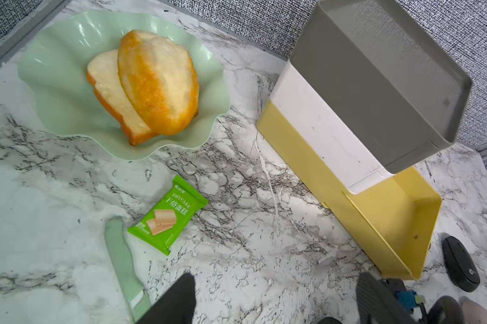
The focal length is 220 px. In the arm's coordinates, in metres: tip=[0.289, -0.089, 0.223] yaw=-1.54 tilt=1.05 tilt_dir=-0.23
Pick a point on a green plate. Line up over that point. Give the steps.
Green plate: pixel (66, 45)
Where the gripper would land: (197, 286)
Gap right in the picture ≈ -0.206 m
Gap up in the picture ≈ 0.247 m
Picture right, in the arm's axes = (cos(yaw), sin(yaw)) = (cos(-1.54), sin(-1.54)) = (0.031, -1.000)
Picture up, in the arm's axes = (-sin(yaw), cos(yaw)) = (1.000, 0.031)
Move = gap right × picture right + gap up × picture up = -0.206 × (0.031, -1.000) + 0.247 × (1.000, 0.031) = (0.241, 0.214) m
Goal = tip + move = (0.289, -0.089) + (0.241, 0.214) = (0.530, 0.125) m
Distance to move = √(0.241² + 0.214²) = 0.322 m
Lined up before the move (within 0.02 m)? 0.322 ≥ 0.02, so no
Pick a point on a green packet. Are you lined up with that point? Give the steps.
Green packet: pixel (184, 199)
Where the gripper would land: (197, 286)
Gap right in the picture ≈ -0.034 m
Gap up in the picture ≈ 0.093 m
Picture right, in the arm's axes = (cos(yaw), sin(yaw)) = (cos(-1.54), sin(-1.54)) = (0.031, -1.000)
Picture up, in the arm's axes = (-sin(yaw), cos(yaw)) = (1.000, 0.031)
Move = gap right × picture right + gap up × picture up = -0.034 × (0.031, -1.000) + 0.093 × (1.000, 0.031) = (0.092, 0.037) m
Goal = tip + move = (0.289, -0.089) + (0.092, 0.037) = (0.381, -0.052) m
Distance to move = √(0.092² + 0.037²) = 0.099 m
Lined up (within 0.02 m)? 0.099 ≥ 0.02, so no
